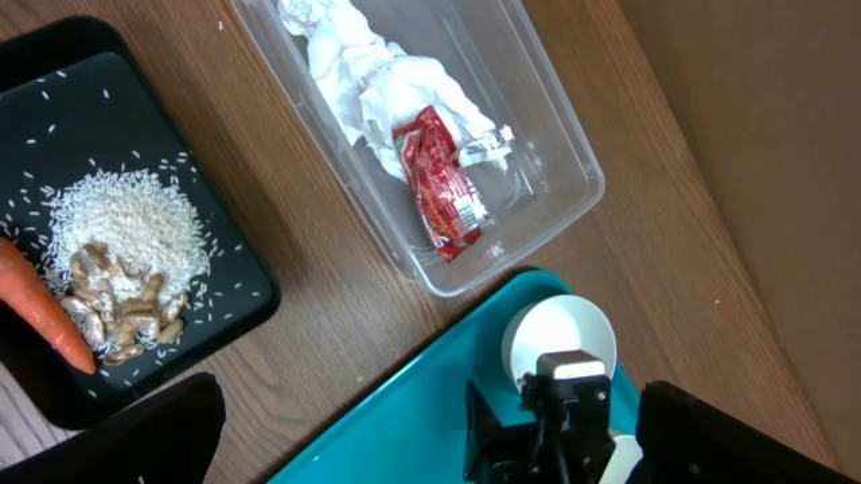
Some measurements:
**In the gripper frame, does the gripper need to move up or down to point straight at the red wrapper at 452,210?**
To aim directly at the red wrapper at 452,210, the end effector must shift, in its own frame, down.

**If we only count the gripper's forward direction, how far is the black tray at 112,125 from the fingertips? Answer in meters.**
0.29 meters from the fingertips.

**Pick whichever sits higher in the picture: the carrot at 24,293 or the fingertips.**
The carrot at 24,293 is higher in the picture.

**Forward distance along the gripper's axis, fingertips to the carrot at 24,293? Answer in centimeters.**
20 centimeters or so.

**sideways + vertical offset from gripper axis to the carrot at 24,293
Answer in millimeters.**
To center the carrot at 24,293 on the tool axis, the gripper moves 305 millimeters to the left and 105 millimeters down.

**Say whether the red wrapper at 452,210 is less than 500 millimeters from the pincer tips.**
Yes

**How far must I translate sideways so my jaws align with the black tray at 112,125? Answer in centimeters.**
For the black tray at 112,125: 26 centimeters to the left.

